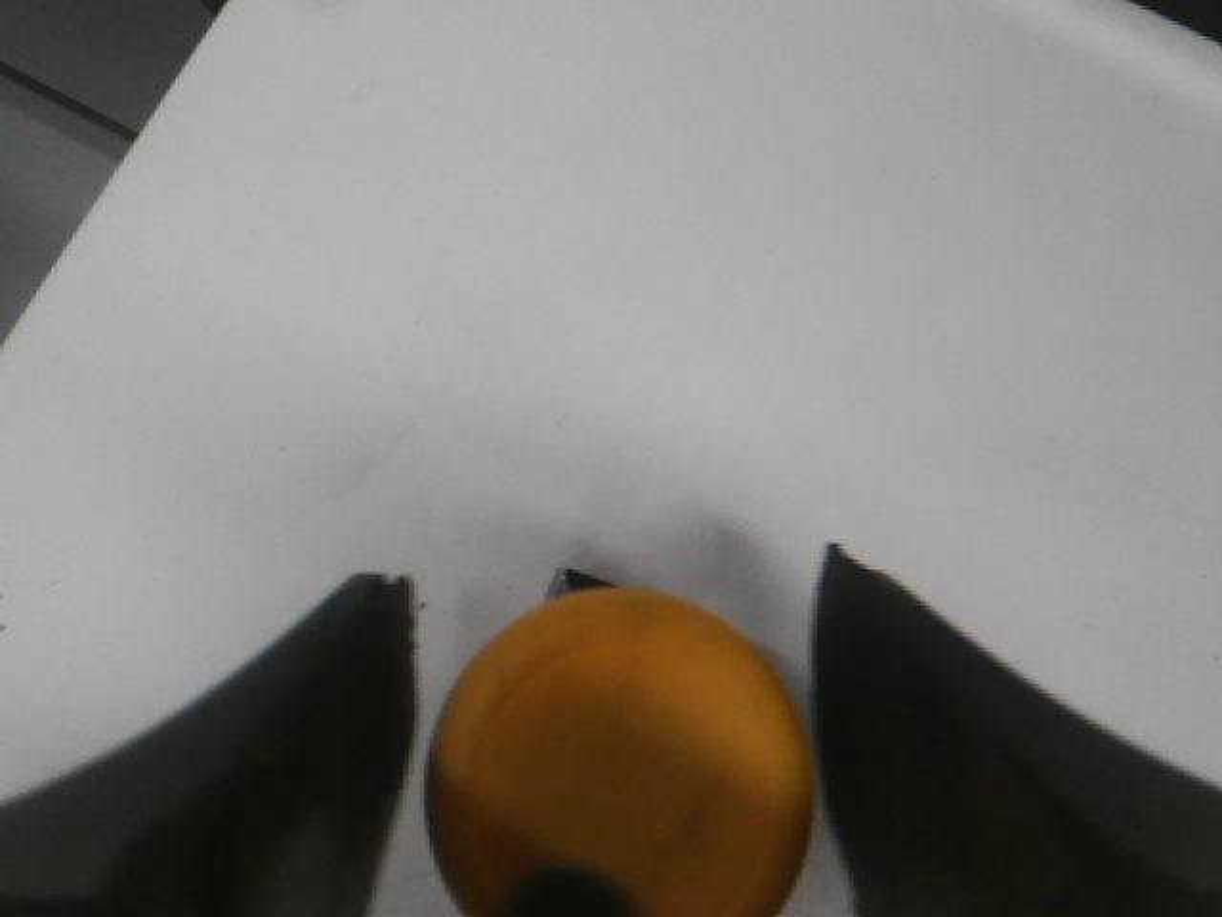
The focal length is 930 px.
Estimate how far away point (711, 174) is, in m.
0.18
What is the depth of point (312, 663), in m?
0.09
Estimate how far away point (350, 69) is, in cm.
18.4
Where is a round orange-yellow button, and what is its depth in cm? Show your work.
Location: (615, 749)
Edges: (432, 743), (808, 743)
Span in pixels = 808 − 432 = 376 px
Real span ≈ 3.8 cm
Distance = focal length × real span / span in pixels = 930 × 3.8 / 376 = 9.4 cm
